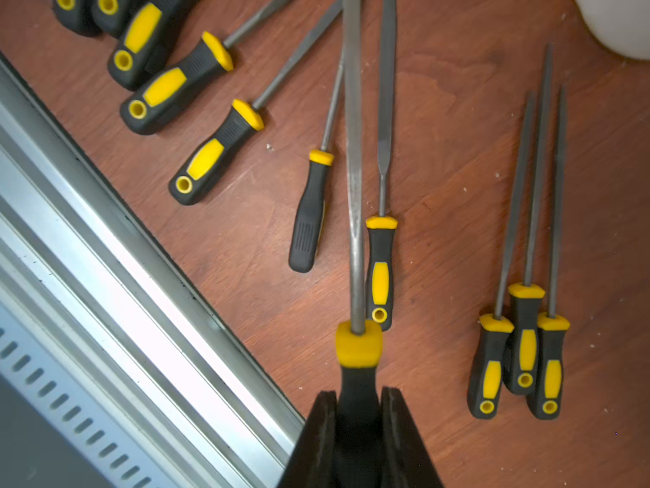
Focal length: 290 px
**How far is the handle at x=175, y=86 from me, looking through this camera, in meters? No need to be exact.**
0.14 m

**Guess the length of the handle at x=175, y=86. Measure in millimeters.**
60 mm

